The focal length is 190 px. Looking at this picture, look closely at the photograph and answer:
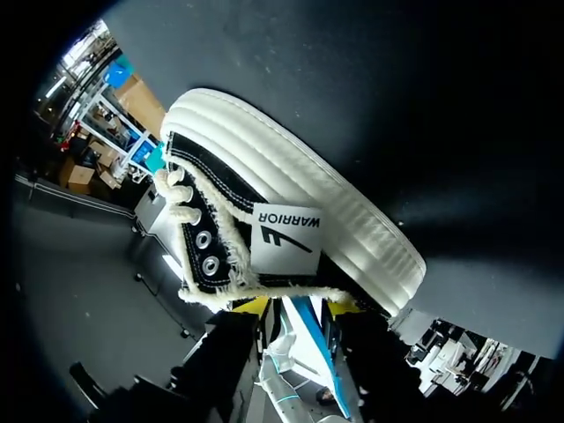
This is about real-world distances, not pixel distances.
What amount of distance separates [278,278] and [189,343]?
3.185 meters

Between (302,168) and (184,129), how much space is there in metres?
0.085

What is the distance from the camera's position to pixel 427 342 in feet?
6.850

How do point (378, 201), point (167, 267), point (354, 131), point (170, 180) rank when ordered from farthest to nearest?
point (167, 267) > point (170, 180) > point (378, 201) > point (354, 131)

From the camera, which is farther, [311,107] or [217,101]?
[217,101]

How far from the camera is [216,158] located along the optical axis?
9.2 cm

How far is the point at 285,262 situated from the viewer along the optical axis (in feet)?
0.293

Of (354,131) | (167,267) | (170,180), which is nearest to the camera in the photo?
(354,131)

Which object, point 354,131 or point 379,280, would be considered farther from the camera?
point 379,280

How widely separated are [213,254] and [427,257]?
0.401ft

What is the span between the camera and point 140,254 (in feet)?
7.930

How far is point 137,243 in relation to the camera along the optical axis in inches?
96.72

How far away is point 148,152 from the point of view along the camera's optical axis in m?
1.858

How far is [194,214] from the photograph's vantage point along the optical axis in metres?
0.102

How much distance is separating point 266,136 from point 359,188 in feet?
0.178

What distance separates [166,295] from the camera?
7.569 ft

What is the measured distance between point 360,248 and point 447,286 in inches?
2.90

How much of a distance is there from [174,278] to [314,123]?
122.56 inches

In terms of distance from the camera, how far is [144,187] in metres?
2.461

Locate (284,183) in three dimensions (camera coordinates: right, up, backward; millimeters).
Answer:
(-4, 19, -86)

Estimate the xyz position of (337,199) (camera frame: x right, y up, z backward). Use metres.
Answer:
(0.021, 0.011, -0.084)

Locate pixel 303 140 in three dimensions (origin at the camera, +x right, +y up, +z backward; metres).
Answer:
(0.005, 0.042, -0.087)

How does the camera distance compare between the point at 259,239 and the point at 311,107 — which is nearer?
the point at 311,107
